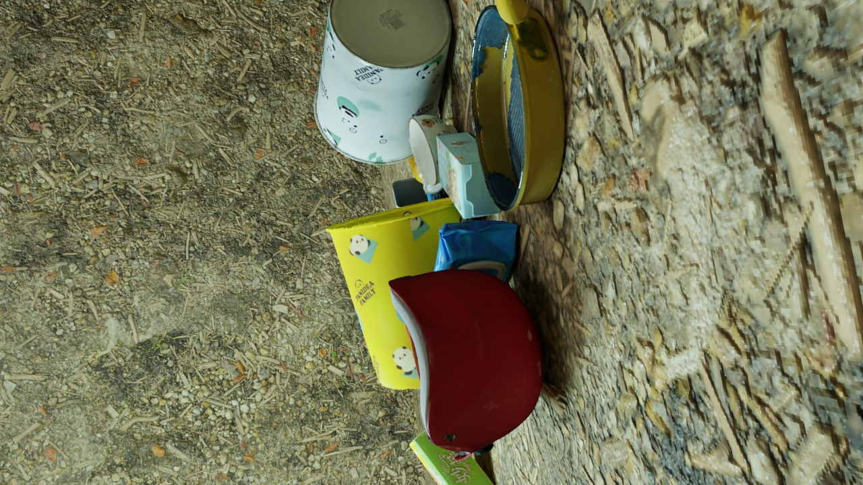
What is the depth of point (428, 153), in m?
0.957
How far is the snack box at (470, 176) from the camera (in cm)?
84.8
